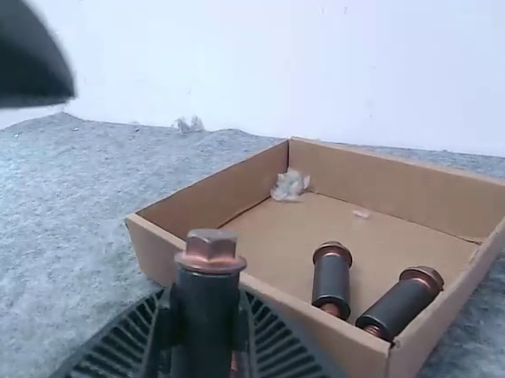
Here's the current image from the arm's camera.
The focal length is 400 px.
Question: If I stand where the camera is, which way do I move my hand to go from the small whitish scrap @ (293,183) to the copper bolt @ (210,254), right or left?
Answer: Left.

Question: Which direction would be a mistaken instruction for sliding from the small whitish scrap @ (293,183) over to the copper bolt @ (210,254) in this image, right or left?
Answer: Right.

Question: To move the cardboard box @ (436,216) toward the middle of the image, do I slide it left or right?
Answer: Left.

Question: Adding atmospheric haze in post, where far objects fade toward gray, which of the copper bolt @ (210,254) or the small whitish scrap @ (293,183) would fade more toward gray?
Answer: The small whitish scrap.

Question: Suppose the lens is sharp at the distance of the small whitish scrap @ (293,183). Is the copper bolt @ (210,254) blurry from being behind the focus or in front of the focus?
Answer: In front of the focus.

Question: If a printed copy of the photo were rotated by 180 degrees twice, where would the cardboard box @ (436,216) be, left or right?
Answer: Right.

